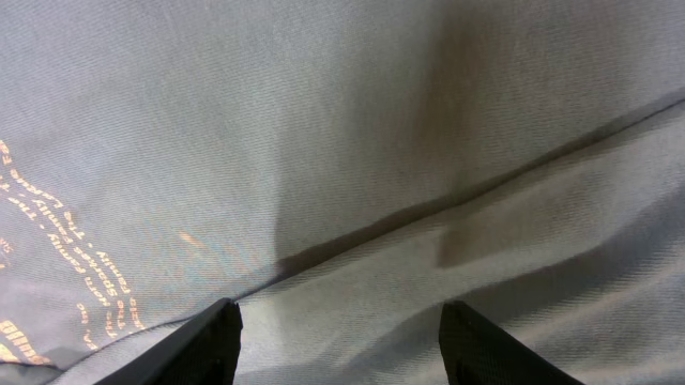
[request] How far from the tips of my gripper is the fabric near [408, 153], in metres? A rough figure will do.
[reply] 0.05 m
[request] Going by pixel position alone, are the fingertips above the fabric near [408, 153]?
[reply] no
